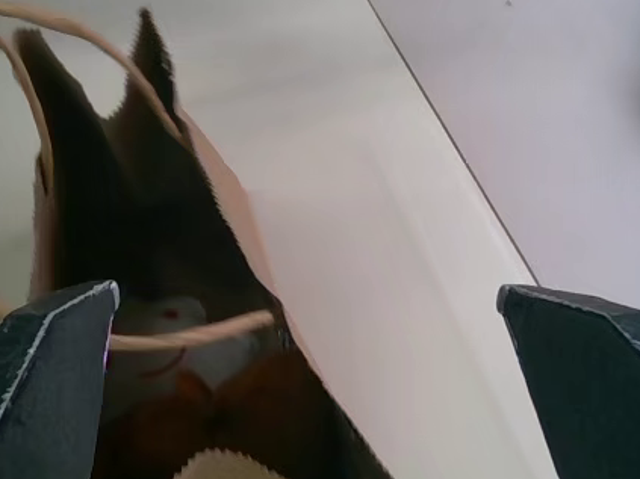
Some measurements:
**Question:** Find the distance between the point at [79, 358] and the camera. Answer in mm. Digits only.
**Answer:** 82

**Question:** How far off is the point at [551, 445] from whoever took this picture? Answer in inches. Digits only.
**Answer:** 3.6

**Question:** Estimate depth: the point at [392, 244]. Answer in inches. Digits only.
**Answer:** 13.3

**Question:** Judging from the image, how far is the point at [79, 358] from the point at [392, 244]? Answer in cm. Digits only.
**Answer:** 26.8

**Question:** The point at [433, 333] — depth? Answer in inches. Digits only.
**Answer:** 12.4

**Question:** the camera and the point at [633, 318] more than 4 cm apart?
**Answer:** Yes

